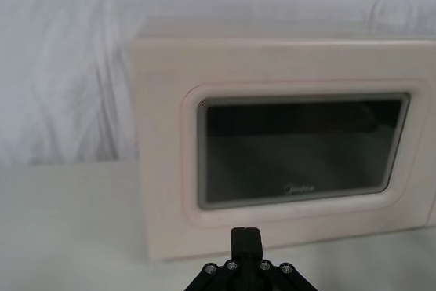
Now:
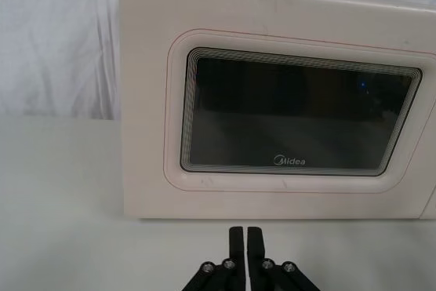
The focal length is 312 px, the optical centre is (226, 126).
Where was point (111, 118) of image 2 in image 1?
[117, 157]
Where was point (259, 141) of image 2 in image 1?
[269, 174]
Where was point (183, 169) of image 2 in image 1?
[200, 208]
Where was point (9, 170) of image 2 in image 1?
[28, 224]
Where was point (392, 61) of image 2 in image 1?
[382, 89]
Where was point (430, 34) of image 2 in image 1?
[412, 62]
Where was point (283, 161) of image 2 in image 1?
[293, 189]
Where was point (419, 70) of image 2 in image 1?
[407, 93]
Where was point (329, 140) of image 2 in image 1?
[333, 165]
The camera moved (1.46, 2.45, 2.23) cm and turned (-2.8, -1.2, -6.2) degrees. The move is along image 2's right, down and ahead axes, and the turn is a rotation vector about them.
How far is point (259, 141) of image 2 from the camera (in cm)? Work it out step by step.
In image 1: (269, 174)
Lens distortion: small
Corrected for the turn = (269, 174) rotated by (2.8, 1.2, 6.2) degrees = (271, 163)
Disparity in y = 163 - 141 = 22 px
Pixels from centre = 163 - 126 = 37 px
Depth = (focal length * move down - pixels from centre * move ahead) / disparity = (312 * 2.45 - 37 * 2.23) / 22 = (764.4 - 82.51) / 22 = 681.89 / 22 = 31.0 cm
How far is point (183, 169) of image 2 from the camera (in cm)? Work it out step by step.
In image 1: (200, 208)
Lens distortion: small
Corrected for the turn = (200, 208) rotated by (2.8, 1.2, 6.2) degrees = (199, 189)
Disparity in y = 189 - 169 = 20 px
Pixels from centre = 189 - 126 = 63 px
Depth = (focal length * move down - pixels from centre * move ahead) / disparity = (312 * 2.45 - 63 * 2.23) / 20 = (764.4 - 140.49) / 20 = 623.91 / 20 = 31.2 cm
